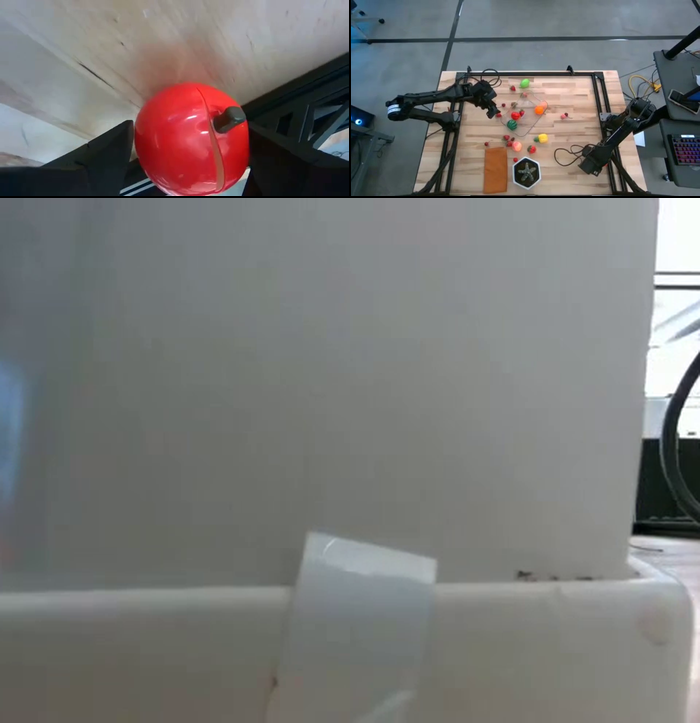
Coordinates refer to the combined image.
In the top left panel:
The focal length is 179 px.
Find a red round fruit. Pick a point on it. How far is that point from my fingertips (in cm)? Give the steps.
Where the fingertips would meet: pixel (191, 128), depth ≈ 10.9 cm
Red round fruit: pixel (190, 138), depth ≈ 7.7 cm
Ahead = object depth − fingertip depth = 7.7 − 10.9 = -3.2 cm
Right of the fingertips ≈ -0.3 cm
Down from the fingertips ≈ -0.1 cm
Straight-line distance = √(ahead² + right² + down²) = √((-3.2)² + (-0.3)² + (-0.1)²) = 3.2 cm
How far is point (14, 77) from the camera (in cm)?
8.3
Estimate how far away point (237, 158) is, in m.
0.081
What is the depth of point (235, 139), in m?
0.080
